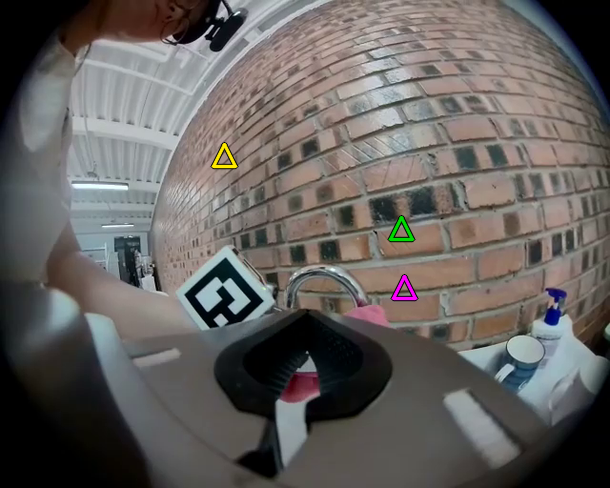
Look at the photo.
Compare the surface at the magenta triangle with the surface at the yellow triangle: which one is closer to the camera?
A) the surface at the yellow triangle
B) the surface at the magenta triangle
B
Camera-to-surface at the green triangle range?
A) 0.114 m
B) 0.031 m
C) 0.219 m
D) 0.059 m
C
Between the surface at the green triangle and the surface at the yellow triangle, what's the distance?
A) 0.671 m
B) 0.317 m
A
